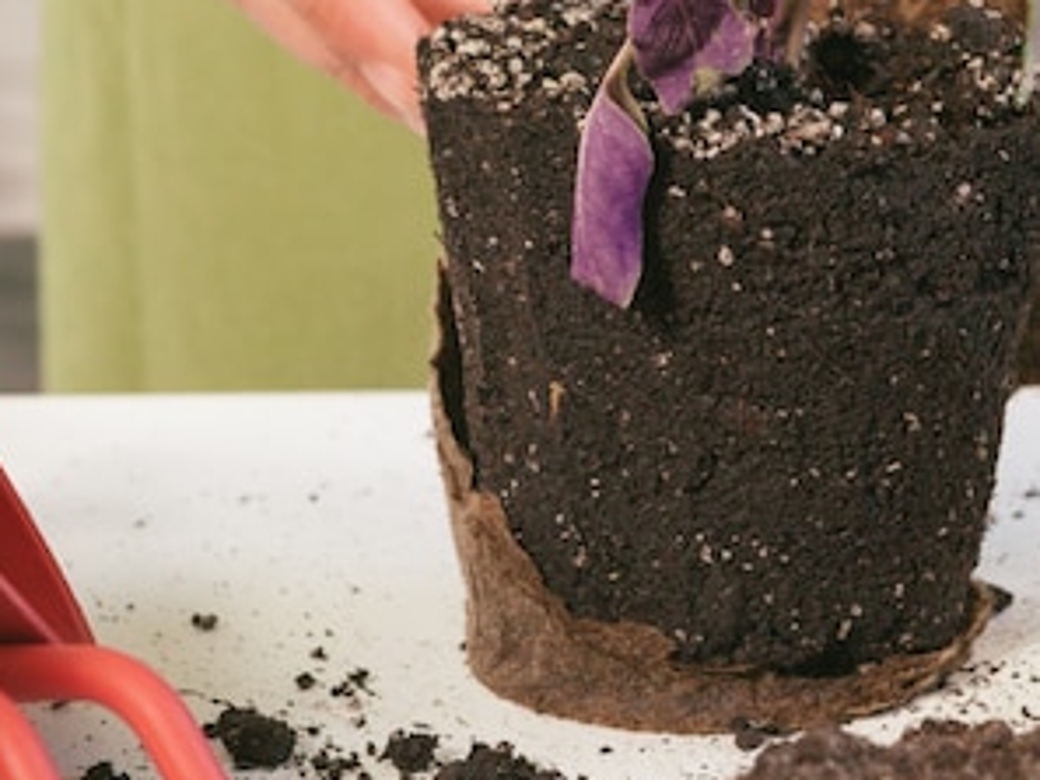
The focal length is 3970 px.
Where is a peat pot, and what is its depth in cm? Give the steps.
Pixel: (733, 365)
Edge pixels: (663, 729), (817, 29)
Apparent size = sqrt((817 - 663)**2 + (729 - 29)**2) = 717 px
Physical size ~ 11.0 cm
Depth = focal length * physical size / apparent size = 3970 * 11.0 / 717 = 60.9 cm
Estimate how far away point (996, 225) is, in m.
0.61
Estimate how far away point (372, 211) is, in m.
0.90
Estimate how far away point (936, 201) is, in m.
0.60
